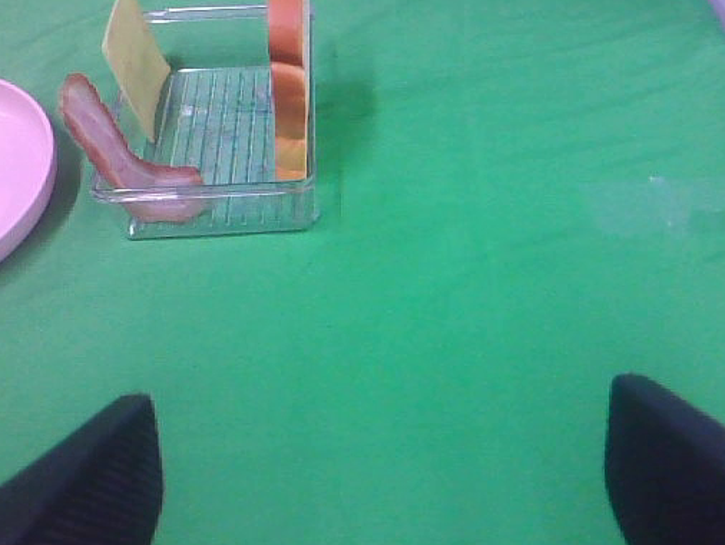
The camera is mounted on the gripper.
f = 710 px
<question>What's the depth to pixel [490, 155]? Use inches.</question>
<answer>About 19.5 in</answer>
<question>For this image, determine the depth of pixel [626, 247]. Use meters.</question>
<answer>About 0.442 m</answer>
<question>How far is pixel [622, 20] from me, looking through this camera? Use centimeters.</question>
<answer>About 58.8 cm</answer>
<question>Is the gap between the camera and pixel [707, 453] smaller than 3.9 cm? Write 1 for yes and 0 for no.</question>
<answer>0</answer>
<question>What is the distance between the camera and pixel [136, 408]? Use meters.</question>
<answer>About 0.110 m</answer>
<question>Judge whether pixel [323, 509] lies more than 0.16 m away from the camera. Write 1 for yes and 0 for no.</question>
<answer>1</answer>
